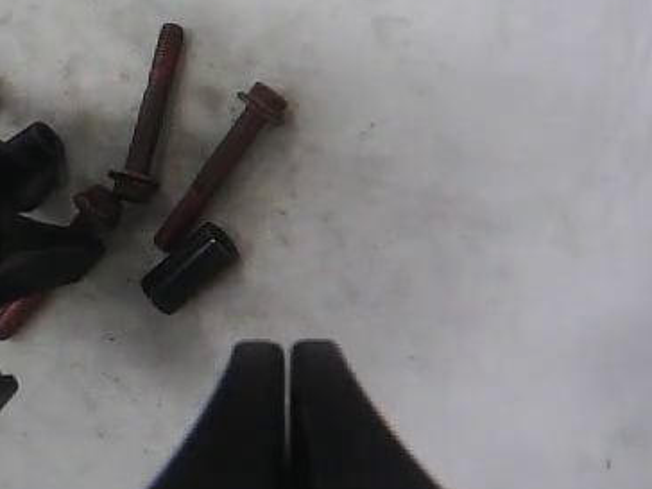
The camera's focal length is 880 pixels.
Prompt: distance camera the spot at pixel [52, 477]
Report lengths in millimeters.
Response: Around 346 millimeters.

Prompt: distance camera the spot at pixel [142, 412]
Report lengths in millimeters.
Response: Around 337 millimeters.

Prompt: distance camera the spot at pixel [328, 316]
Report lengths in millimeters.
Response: Around 319 millimeters.

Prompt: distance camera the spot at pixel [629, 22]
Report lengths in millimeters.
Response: Around 298 millimeters.

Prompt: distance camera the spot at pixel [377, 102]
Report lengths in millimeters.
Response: Around 324 millimeters.

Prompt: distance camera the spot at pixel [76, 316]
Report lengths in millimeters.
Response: Around 353 millimeters.

